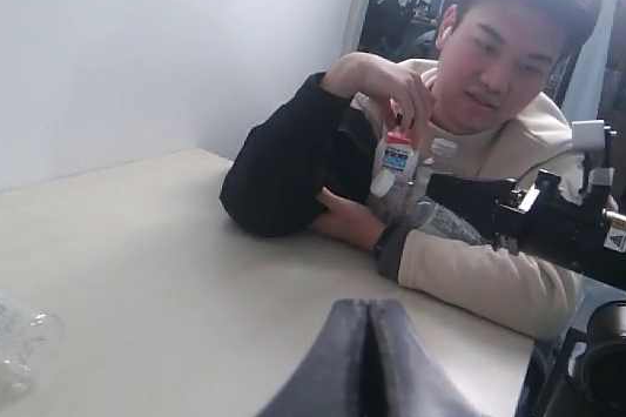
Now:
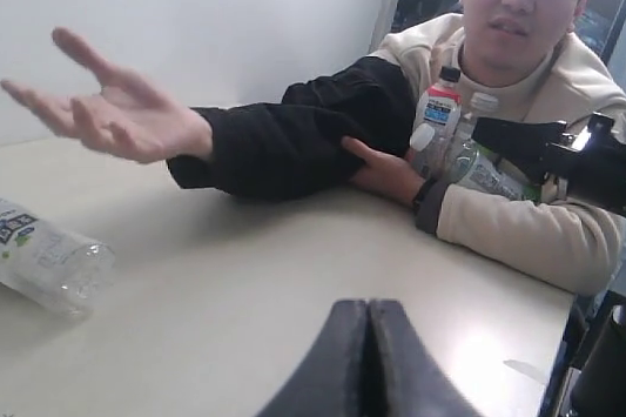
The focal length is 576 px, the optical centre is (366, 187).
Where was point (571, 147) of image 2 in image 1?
[519, 208]
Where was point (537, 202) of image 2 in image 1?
[496, 247]
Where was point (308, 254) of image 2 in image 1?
[267, 307]
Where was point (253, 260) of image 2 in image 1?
[210, 316]
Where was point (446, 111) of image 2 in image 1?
[404, 157]
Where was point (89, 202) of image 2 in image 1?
[39, 261]
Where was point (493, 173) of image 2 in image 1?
[454, 217]
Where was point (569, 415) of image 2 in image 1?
out of view
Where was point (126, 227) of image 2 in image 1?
[77, 286]
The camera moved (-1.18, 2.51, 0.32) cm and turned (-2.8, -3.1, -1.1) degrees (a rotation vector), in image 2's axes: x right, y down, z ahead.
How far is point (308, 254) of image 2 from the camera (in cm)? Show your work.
Match in image 1: (267, 307)
Lens distortion: small
Without the rotation = (267, 307) rotated by (2.8, 3.1, 1.1) degrees = (298, 275)
Shift in y = 275 - 254 = 21 px
Pixels from centre = 275 - 187 = 88 px
Depth = (focal length * move down - pixels from centre * move ahead) / shift = (576 * 2.51 - 88 * 0.32) / 21 = (1445.76 - 28.16) / 21 = 1417.6 / 21 = 67.5 cm
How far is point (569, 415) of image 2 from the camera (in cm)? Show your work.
Match in image 1: out of view, so can't triangulate
Depth ~ 50.1 cm
